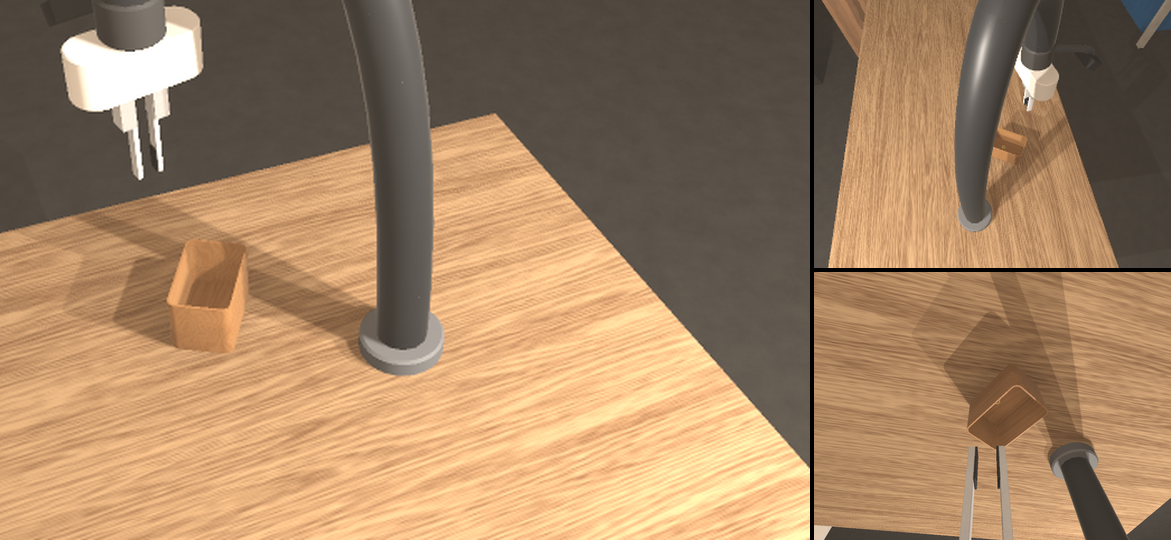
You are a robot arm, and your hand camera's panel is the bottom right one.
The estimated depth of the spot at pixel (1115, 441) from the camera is 392 mm.
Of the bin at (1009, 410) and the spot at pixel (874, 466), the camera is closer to the bin at (1009, 410).
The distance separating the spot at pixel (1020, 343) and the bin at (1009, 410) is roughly 111 mm.
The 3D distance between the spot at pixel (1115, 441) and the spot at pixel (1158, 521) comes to 2495 mm.
